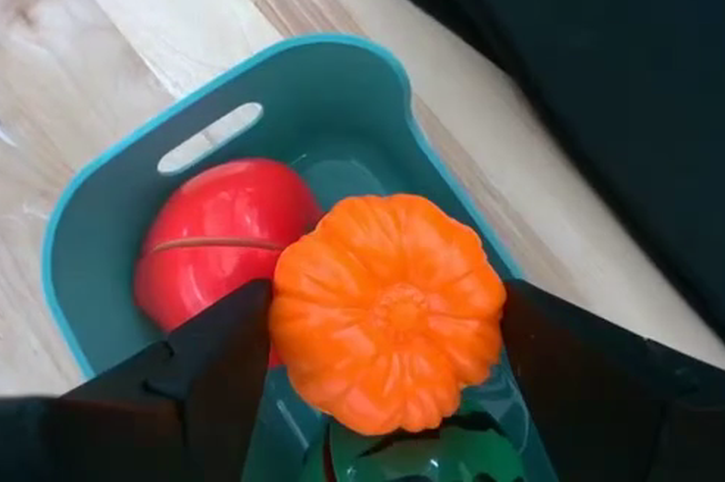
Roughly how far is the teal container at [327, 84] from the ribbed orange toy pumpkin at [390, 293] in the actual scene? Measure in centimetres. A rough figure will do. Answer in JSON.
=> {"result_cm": 7}
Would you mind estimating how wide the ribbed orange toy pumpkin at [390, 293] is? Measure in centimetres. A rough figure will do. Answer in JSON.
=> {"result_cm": 5}
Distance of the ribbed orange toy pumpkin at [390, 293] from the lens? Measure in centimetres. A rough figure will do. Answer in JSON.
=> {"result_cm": 10}
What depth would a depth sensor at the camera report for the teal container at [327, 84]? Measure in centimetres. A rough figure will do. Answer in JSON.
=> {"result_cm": 14}
